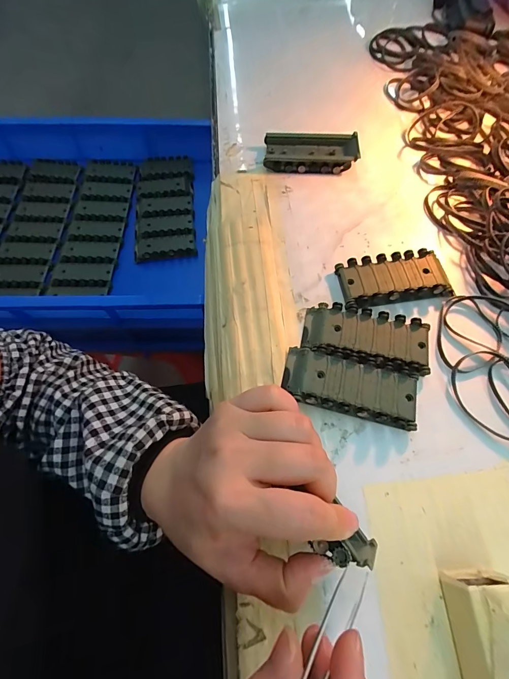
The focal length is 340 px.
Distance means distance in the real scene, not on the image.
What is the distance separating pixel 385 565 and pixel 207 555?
0.384 ft

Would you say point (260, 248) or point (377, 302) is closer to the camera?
point (377, 302)

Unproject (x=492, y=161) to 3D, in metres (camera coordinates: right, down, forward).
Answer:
(0.251, -0.188, 0.356)

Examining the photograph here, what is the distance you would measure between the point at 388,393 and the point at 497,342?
0.110 metres

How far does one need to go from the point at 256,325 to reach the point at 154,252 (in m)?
0.317

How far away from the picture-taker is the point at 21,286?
496mm

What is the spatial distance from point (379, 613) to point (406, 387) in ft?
0.462

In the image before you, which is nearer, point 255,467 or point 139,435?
point 255,467

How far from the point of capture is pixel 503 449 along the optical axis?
238 mm

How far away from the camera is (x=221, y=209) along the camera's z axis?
34.1 cm

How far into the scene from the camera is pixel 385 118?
1.339 feet

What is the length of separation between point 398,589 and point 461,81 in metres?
0.519

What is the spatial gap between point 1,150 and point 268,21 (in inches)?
22.98

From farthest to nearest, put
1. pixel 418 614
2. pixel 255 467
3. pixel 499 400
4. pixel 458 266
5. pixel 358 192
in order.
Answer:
pixel 358 192
pixel 458 266
pixel 499 400
pixel 418 614
pixel 255 467

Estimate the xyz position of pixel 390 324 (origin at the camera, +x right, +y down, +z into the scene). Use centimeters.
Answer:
(10.9, -1.2, 27.0)

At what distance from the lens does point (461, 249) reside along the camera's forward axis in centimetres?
31.7

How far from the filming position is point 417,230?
32.9 centimetres

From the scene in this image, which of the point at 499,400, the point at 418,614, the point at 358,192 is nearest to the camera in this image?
the point at 418,614

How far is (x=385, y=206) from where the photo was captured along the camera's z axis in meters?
0.344

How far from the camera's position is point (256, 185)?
35.5 cm

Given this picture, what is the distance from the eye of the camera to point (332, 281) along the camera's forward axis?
11.95 inches

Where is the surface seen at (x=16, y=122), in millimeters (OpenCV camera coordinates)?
(-401, -365, 568)

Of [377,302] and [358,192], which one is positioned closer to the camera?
[377,302]
